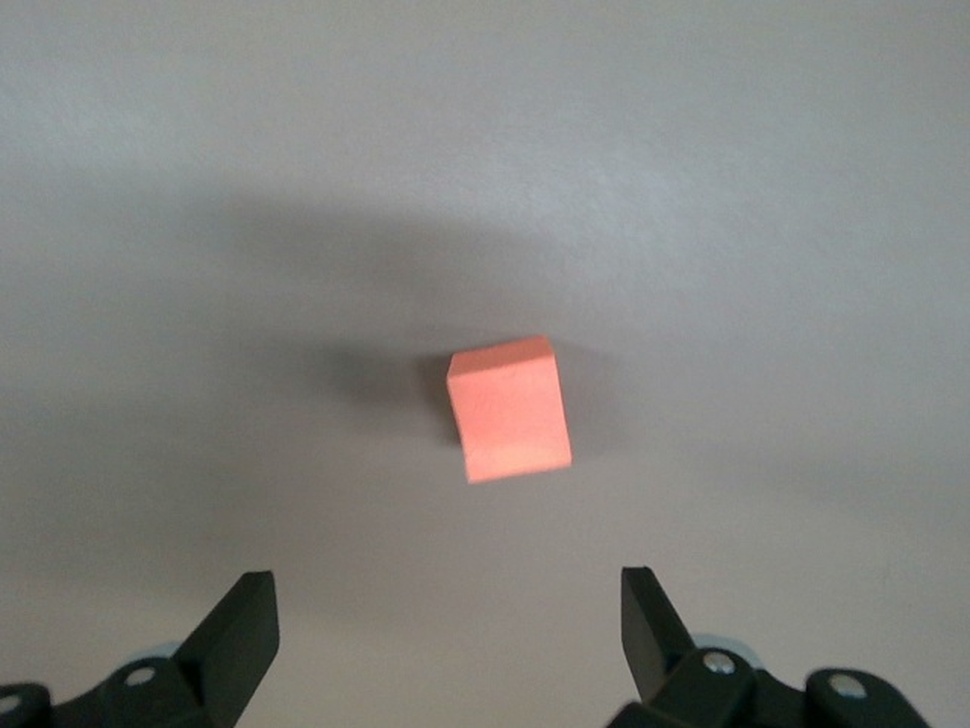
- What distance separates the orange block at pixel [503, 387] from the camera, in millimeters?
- 320mm
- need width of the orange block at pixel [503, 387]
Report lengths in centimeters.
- 5.9cm
